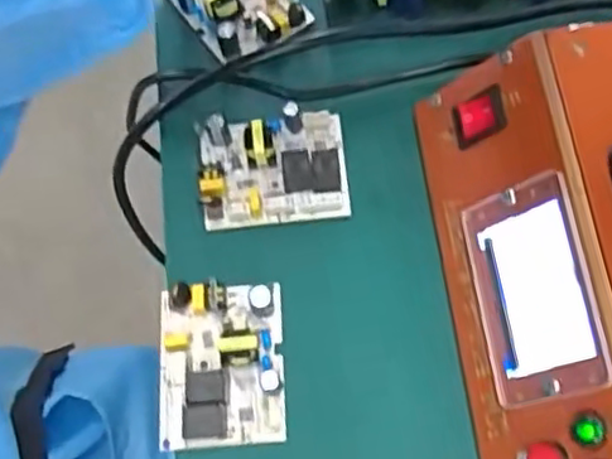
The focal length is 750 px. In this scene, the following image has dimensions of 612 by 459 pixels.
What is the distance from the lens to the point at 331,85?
1.424 ft

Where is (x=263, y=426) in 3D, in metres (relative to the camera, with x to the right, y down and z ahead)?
(-0.021, 0.099, 0.382)

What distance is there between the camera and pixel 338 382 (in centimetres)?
53.3

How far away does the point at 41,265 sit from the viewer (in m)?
1.234

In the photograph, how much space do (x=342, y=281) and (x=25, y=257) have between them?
2.791ft

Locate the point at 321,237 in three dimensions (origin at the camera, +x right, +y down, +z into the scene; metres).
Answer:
(0.010, 0.005, 0.499)

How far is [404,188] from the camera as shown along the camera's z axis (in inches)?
18.60

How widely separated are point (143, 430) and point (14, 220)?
775 millimetres

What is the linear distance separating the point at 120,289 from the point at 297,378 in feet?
2.587

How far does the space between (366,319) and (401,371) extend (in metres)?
0.044

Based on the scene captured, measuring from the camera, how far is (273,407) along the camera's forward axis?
382 millimetres

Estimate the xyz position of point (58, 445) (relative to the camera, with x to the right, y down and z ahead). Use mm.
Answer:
(-148, 130, 471)

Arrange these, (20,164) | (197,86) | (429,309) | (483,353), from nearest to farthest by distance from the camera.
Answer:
(483,353)
(197,86)
(429,309)
(20,164)

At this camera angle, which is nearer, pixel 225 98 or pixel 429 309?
pixel 225 98

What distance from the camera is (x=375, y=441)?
1.733 ft

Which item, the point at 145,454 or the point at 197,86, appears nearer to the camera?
the point at 197,86

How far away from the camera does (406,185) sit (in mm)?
471

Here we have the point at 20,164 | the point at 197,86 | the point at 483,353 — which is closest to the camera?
the point at 483,353

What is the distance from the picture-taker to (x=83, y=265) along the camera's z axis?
125.4 cm

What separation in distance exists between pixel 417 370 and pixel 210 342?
177mm

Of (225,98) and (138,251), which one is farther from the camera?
(138,251)

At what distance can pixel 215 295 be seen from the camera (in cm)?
39.4

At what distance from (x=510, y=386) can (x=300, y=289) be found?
20.0 cm
